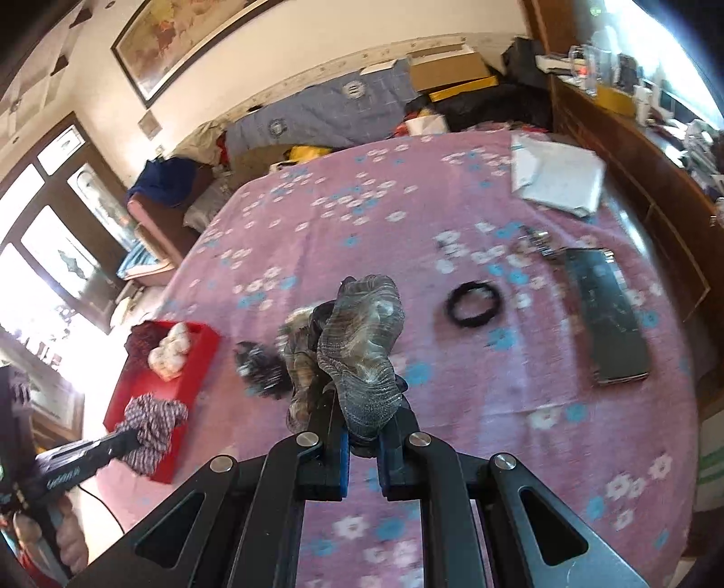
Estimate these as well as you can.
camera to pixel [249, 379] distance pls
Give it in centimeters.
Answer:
28.3 centimeters
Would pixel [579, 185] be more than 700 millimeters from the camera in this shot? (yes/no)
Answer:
No
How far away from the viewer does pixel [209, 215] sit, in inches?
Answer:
60.6 inches
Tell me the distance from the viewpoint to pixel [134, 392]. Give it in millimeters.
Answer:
377 millimeters
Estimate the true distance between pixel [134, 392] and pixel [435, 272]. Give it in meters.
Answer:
0.546 meters
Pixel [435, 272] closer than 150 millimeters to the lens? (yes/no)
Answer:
No
